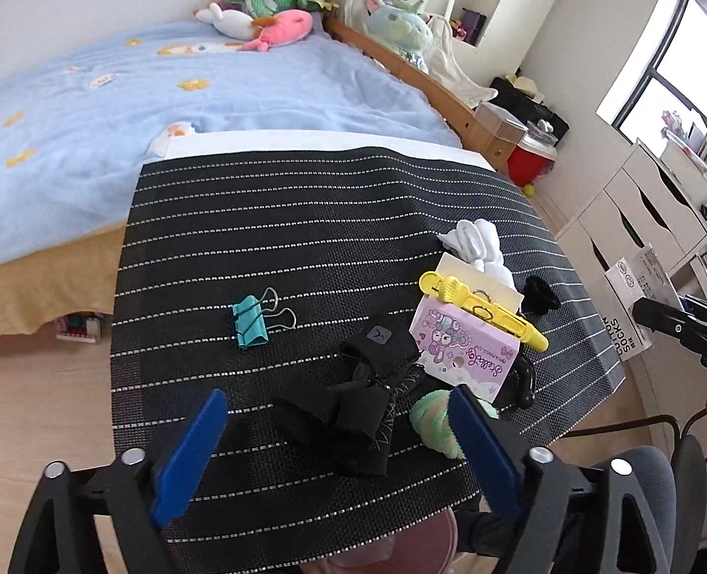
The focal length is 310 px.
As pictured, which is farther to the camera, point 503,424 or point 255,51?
point 255,51

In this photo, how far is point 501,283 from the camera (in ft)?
0.622

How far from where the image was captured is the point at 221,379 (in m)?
0.143

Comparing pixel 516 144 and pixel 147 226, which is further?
pixel 516 144

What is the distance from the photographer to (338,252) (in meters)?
0.210

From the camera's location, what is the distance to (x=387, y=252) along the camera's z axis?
221mm

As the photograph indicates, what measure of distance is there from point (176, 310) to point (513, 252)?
0.922 ft

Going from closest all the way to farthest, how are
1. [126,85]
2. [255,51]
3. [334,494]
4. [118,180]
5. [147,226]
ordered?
[334,494] < [147,226] < [118,180] < [126,85] < [255,51]

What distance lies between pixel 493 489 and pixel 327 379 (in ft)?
0.347

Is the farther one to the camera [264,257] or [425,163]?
[425,163]

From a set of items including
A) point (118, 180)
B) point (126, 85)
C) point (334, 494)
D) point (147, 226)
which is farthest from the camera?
point (126, 85)

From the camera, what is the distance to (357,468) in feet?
0.373

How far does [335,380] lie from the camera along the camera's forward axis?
6.26 inches

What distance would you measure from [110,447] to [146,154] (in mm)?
557

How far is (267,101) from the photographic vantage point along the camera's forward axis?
0.427m

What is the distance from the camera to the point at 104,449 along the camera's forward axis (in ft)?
1.377

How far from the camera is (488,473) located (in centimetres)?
7.2

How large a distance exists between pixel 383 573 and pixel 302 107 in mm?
777

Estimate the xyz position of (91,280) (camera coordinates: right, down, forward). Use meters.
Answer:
(-0.394, -0.018, 0.352)

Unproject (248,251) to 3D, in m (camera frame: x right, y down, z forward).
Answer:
(-0.067, -0.023, 0.192)

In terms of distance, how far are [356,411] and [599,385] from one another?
247 mm

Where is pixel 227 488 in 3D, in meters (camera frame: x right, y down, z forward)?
(-0.057, 0.092, 0.113)

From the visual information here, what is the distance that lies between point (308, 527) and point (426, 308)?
0.130 m
